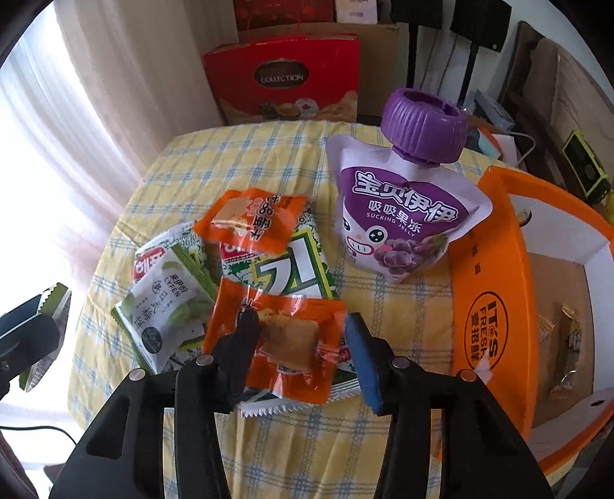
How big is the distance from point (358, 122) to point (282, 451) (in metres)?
0.630

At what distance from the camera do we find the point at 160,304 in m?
0.126

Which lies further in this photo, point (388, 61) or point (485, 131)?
point (485, 131)

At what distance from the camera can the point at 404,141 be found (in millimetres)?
66

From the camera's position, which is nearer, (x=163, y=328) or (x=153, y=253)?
(x=163, y=328)

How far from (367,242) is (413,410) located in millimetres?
93

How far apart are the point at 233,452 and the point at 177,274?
0.123 meters

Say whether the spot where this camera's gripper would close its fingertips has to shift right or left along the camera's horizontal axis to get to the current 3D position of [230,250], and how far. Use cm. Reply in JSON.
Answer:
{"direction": "left", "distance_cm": 5.1}

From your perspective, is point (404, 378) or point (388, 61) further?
point (388, 61)

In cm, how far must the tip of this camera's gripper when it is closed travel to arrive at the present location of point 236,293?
4.2

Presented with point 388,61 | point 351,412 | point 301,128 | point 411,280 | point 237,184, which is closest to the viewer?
point 351,412

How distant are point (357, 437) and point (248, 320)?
0.322ft

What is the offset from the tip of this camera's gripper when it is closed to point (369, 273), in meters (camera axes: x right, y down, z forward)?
(0.046, -0.023, 0.027)

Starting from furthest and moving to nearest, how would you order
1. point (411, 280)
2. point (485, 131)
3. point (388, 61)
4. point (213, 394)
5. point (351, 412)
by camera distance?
point (485, 131), point (388, 61), point (411, 280), point (351, 412), point (213, 394)

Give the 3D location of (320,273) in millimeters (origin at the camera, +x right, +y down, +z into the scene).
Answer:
(12, 11, 143)

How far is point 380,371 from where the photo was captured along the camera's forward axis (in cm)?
7.2

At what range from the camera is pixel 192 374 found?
0.066m

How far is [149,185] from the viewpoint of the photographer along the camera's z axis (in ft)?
0.763

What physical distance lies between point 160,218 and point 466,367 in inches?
10.79

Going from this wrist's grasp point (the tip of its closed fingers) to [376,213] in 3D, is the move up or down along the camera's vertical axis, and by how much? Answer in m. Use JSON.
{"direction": "up", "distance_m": 0.057}

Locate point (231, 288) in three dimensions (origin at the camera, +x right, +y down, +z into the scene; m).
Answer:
(-0.041, 0.020, 0.133)

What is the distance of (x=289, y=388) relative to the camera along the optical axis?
0.337 ft

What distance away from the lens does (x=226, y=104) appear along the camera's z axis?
0.462 metres

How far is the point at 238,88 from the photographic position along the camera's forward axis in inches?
16.53

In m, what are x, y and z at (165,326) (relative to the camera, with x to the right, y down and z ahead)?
(-0.081, 0.043, 0.121)

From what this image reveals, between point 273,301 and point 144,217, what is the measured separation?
18.2cm

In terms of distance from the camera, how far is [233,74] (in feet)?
1.265
